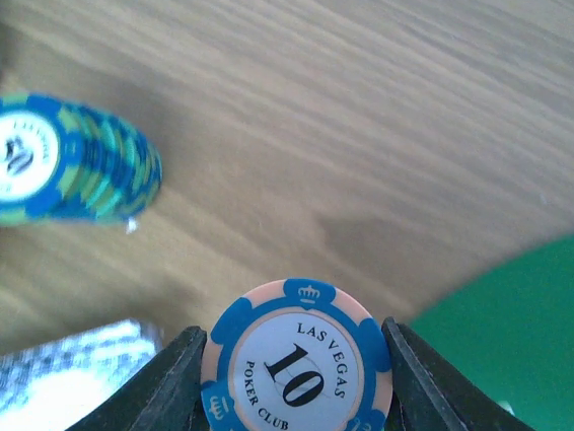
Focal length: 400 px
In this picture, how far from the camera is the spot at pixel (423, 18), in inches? 6.8 in.
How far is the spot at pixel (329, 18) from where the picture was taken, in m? 0.173 m.
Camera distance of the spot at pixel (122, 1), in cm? 17.6 cm.
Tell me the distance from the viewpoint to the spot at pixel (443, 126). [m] 0.163 m.
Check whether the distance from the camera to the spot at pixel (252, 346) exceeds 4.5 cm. Yes.
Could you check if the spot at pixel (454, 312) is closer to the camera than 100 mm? No.
